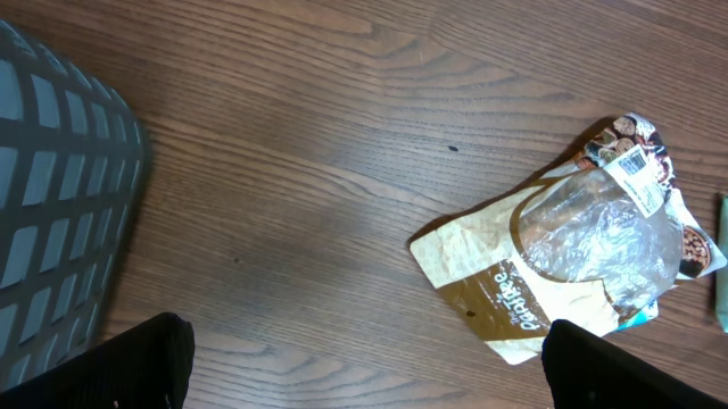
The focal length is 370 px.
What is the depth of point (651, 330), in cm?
34.7
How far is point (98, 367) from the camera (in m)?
0.07
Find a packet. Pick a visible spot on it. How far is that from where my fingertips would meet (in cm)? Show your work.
Where the fingertips would meet: at (362, 336), depth ≈ 9.5 cm
Packet: at (575, 250), depth ≈ 28.0 cm
Ahead = object depth - fingertip depth = 28.0 - 9.5 = 18.5 cm
Right of the fingertips ≈ 16.1 cm
Down from the fingertips ≈ 0.1 cm
Distance = sqrt(ahead^2 + right^2 + down^2) = sqrt(18.5^2 + 16.1^2 + 0.1^2) = 24.5 cm
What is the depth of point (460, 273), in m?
0.29
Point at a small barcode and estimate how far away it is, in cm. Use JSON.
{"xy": [633, 164], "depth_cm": 28.5}
